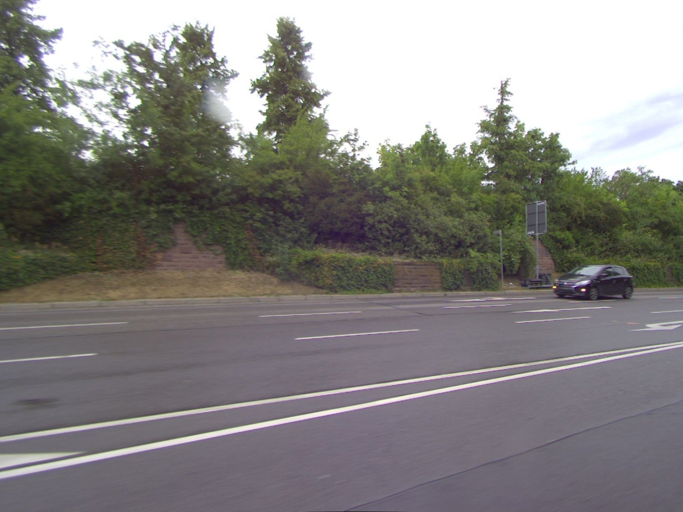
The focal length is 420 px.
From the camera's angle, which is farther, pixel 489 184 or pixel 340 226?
pixel 489 184

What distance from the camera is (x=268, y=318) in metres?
10.7

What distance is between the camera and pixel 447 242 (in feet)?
64.9

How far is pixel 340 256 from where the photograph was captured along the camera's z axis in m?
16.6

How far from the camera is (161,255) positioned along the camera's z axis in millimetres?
15872

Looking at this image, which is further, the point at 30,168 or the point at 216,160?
the point at 216,160

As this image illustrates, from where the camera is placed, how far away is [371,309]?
12630 mm

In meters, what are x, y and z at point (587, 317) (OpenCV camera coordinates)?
(6.80, 1.63, 11.34)

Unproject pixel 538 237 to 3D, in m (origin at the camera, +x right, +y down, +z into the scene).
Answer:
(11.78, -1.08, 24.65)

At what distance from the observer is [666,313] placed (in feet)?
40.6

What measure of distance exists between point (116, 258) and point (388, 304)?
32.0 ft

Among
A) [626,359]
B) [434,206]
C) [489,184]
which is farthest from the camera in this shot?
[489,184]

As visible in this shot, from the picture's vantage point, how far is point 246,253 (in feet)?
57.2

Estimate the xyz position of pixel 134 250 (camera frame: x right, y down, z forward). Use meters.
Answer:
(-7.44, -0.19, 15.50)

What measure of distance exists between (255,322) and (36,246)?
345 inches

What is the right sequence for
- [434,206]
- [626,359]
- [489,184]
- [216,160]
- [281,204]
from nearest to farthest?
1. [626,359]
2. [216,160]
3. [281,204]
4. [434,206]
5. [489,184]

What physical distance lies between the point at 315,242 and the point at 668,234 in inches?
1021

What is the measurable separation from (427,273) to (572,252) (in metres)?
12.2

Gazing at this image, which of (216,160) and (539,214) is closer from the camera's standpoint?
(216,160)

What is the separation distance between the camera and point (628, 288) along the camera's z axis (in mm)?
18066

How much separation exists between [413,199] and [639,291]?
13192 mm

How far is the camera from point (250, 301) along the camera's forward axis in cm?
1420

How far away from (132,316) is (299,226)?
28.9ft
